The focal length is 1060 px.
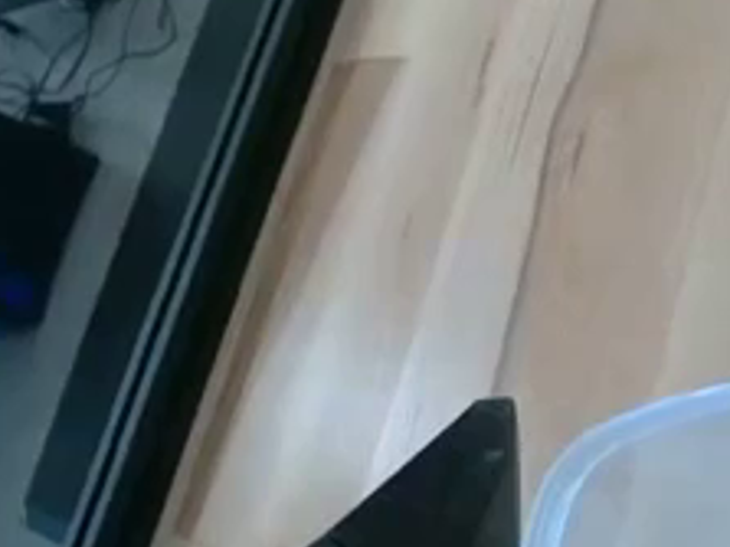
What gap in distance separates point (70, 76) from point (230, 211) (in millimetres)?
2755

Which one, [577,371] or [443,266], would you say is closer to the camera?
[577,371]

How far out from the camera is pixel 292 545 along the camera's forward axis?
318 millimetres

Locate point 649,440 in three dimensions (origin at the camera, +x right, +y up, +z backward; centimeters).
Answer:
(6.5, -3.8, -23.5)

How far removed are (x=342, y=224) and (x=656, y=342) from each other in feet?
0.45

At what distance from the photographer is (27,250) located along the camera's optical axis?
2.59 metres

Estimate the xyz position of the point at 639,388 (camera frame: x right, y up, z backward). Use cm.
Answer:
(6.4, -2.7, -24.2)

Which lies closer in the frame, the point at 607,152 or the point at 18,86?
the point at 607,152

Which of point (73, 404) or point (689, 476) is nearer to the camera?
point (689, 476)

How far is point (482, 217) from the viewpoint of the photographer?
0.30 metres

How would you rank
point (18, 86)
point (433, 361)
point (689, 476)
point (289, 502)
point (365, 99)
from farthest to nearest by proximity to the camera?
point (18, 86), point (365, 99), point (289, 502), point (433, 361), point (689, 476)

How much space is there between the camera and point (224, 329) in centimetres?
38.4

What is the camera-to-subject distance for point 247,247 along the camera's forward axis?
0.39m

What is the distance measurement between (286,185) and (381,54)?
58 mm

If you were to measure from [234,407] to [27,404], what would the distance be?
7.463 feet

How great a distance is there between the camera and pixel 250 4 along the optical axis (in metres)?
2.39

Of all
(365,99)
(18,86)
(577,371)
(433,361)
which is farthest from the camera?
(18,86)

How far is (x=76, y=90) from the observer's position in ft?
9.67

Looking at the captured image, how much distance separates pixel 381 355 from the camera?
317mm

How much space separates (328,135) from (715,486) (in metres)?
0.20

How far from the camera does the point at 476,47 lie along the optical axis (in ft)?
1.09

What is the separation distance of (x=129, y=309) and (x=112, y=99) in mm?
682

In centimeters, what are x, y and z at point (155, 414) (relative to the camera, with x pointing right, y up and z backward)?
(-6.9, -4.8, -37.6)
